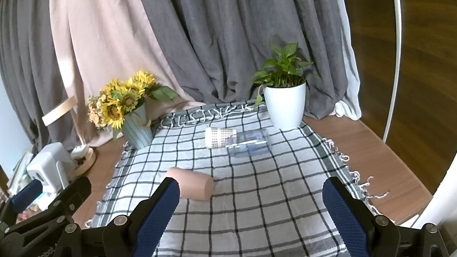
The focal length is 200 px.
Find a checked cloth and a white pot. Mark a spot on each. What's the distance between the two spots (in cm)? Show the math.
Checked cloth: at (264, 228), depth: about 35.4 cm
White pot: at (286, 103), depth: about 59.0 cm
Gap in the image plane: about 28.1 cm
Depth gap = 59.0 - 35.4 = 23.6 cm
Total distance = sqrt(gap in the image plane^2 + depth gap^2) = sqrt(28.1^2 + 23.6^2) = 36.7 cm
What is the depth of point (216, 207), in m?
0.413
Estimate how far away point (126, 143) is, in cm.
68.6
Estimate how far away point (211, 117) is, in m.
0.779
